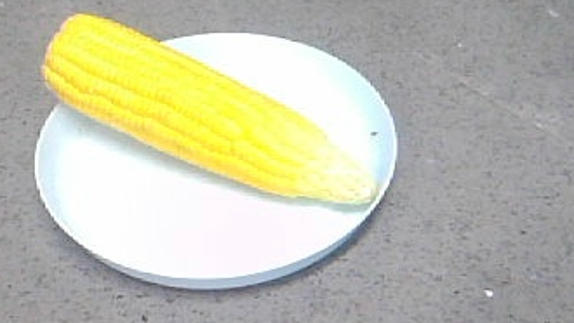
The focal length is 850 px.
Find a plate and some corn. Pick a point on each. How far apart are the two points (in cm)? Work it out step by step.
Plate: at (169, 223), depth ≈ 41.8 cm
Corn: at (112, 72), depth ≈ 42.2 cm
Offset in the image plane ≈ 8.0 cm
Depth offset = 42.2 − 41.8 = 0.4 cm
Straight-line distance = √(offset in the image plane² + depth offset²) = √(8.0² + 0.4²) = 8.0 cm
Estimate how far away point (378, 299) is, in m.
0.385
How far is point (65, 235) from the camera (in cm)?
42.4
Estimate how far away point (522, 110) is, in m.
0.466
